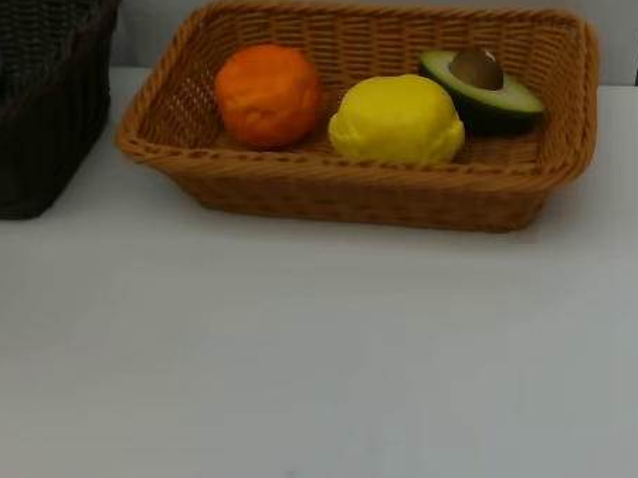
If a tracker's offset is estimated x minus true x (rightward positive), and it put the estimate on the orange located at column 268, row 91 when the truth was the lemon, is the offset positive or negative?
negative
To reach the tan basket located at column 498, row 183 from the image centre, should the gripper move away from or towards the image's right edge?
towards
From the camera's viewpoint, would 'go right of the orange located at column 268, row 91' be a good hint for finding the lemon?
yes
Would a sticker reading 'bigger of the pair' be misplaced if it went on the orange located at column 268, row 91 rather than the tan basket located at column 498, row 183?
yes
